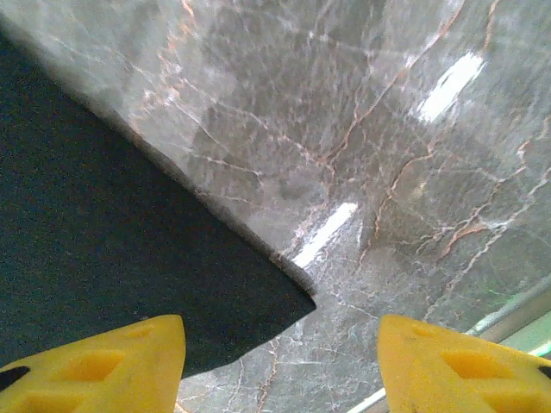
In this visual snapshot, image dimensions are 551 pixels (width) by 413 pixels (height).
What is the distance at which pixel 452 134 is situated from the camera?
84mm

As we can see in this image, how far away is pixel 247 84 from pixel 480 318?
108mm

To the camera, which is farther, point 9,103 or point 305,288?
point 305,288

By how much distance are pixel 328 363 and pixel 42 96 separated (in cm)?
13.1

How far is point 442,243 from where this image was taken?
10.1cm

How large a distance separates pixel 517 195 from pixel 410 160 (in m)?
0.032

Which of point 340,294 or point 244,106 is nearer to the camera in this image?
point 244,106

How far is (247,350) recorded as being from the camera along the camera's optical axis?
132mm

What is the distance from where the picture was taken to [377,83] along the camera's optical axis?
80mm

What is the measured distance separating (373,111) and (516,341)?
0.100 m

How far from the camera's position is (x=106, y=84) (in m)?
0.087

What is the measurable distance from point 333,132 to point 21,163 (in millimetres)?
91

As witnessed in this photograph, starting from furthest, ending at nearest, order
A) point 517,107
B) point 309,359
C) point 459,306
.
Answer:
1. point 309,359
2. point 459,306
3. point 517,107

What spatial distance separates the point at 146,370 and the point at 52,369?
0.017 meters

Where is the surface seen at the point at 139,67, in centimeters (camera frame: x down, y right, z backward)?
(-3.5, -3.4, -8.4)

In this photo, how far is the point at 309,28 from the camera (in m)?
0.076

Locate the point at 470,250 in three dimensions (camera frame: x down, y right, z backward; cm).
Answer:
(1.3, 5.9, -10.1)

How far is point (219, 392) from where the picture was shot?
15.2 centimetres

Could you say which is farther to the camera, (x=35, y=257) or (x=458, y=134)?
(x=35, y=257)

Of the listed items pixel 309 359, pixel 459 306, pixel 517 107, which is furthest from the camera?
pixel 309 359

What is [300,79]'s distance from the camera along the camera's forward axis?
8.2 cm

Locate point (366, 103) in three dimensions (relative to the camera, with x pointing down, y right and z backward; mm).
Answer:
(-26, 23, -83)

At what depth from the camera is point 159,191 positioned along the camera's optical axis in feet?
0.328
